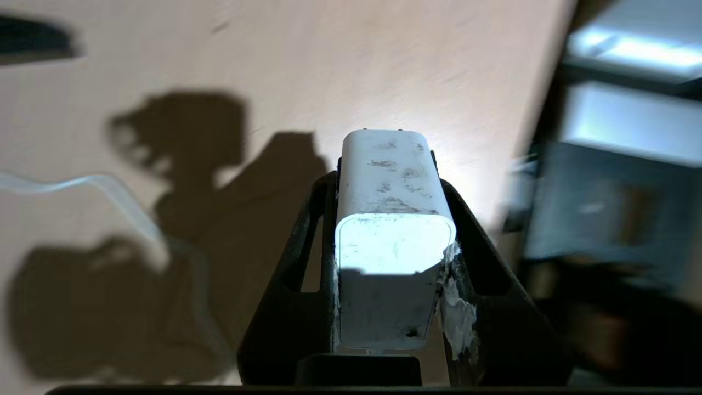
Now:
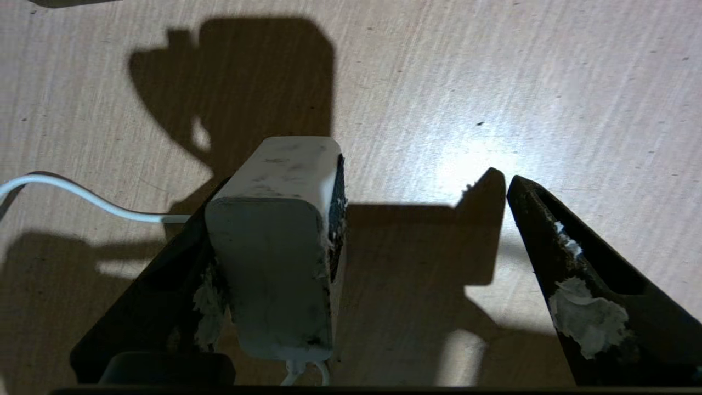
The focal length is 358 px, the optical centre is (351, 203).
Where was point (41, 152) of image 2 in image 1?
out of view
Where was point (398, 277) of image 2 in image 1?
[206, 235]
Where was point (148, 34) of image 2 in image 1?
[44, 96]
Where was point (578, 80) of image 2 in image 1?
[295, 122]
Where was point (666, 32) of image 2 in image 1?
[333, 99]
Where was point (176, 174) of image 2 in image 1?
[61, 178]
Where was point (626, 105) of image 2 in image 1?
[320, 134]
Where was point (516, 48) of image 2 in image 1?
[260, 106]
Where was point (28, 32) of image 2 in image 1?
out of view
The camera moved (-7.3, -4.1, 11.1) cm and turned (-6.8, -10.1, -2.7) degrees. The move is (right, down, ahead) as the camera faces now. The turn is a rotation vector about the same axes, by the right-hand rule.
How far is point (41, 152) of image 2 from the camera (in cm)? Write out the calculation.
Match in image 1: out of view, so can't triangulate
Depth ≈ 14.1 cm
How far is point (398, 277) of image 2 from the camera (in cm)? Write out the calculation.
Match in image 1: (206, 235)
Lens distortion: small
Corrected for the turn = (206, 235) rotated by (6.8, 10.1, 2.7) degrees = (275, 187)
Parallax in x = 275 - 398 = -123 px
Pixels from centre = 275 - 351 = -76 px
Depth = (focal length × move right - pixels from centre × move ahead) / parallax = (358 × (-7.3) - (-76) × 11.1) / (-123) = (-2613.4 - (-843.6)) / (-123) = -1769.8 / (-123) = 14.4 cm
